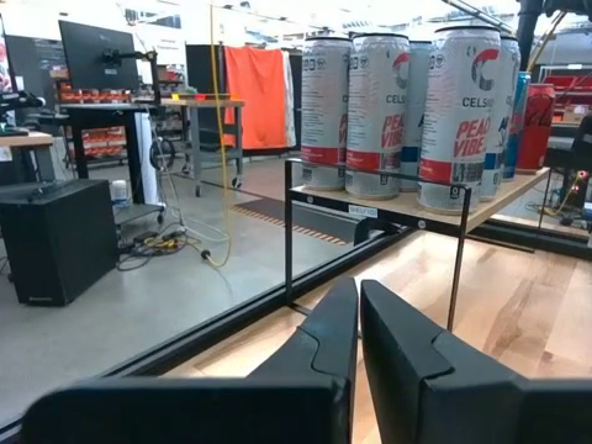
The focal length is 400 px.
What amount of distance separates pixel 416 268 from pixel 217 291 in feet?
5.930

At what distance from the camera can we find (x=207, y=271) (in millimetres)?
2522

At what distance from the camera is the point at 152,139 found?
3.478 metres

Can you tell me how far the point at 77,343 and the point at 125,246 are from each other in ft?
3.702

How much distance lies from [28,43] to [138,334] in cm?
385.6

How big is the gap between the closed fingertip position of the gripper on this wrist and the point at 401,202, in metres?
0.297

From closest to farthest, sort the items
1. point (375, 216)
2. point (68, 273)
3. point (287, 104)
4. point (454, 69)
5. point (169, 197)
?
point (454, 69) → point (375, 216) → point (68, 273) → point (169, 197) → point (287, 104)

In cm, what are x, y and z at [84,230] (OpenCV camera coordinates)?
(-118.0, 4.5, 230.3)

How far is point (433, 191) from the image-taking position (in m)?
0.350

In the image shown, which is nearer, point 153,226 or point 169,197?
point 153,226

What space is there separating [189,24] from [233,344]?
17.820 feet

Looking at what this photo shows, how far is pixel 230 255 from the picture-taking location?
2.753 metres

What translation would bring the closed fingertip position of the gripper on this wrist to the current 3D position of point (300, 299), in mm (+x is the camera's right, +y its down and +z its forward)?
(-11, 77, 395)

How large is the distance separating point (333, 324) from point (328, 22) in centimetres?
572.9

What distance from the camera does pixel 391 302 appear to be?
8.6 cm

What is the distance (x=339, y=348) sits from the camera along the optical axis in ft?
0.217

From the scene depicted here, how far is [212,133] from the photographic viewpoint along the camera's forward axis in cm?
463.5

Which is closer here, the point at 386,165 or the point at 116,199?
the point at 386,165

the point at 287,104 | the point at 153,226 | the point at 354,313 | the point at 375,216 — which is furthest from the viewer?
the point at 287,104

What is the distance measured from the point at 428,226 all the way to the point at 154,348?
281 millimetres

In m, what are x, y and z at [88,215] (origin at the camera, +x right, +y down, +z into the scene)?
(-1.179, -0.038, 2.342)

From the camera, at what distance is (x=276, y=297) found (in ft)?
1.588

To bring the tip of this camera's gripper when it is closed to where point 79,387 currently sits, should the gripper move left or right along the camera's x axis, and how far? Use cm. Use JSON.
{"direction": "left", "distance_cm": 3.6}

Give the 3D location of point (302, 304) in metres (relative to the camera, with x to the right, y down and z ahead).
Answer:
(0.009, 0.101, 0.494)

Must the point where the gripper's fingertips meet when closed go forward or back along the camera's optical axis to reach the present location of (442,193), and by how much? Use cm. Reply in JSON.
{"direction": "forward", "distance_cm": 23.6}

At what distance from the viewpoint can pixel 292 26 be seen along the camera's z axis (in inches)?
205.60

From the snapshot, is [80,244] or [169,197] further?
[169,197]
